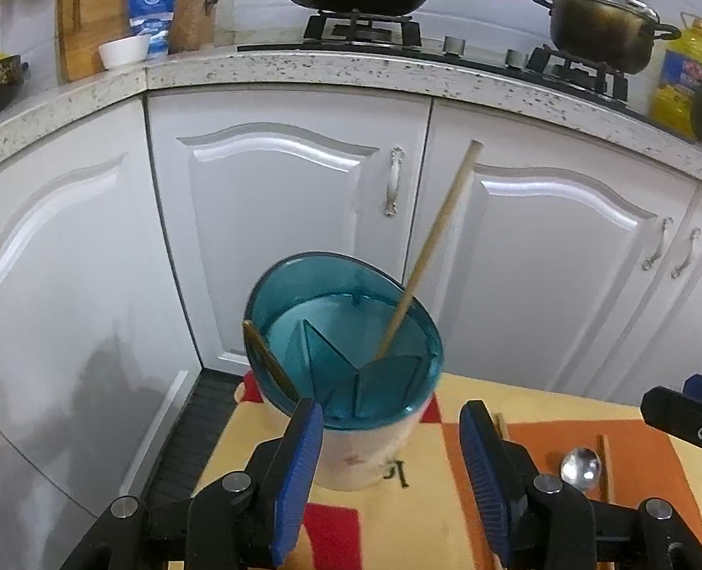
Is point 589,193 less than 200 mm away from where the picture was taken?
A: Yes B: No
Answer: B
Estimate the camera's range to point 608,325.
A: 610 mm B: 293 mm
Answer: A
Is point 394,259 less than 250 mm from the camera?
A: No B: Yes
Answer: A
Point 621,318 is less than 1000 mm from camera, true?
A: Yes B: No
Answer: A
How far away from the viewer does point 627,180 sit?
A: 217 mm B: 936 mm C: 451 mm
Answer: C
Could you estimate how far point 526,391 is from the camera?
A: 350 mm B: 772 mm C: 235 mm D: 520 mm
Answer: A
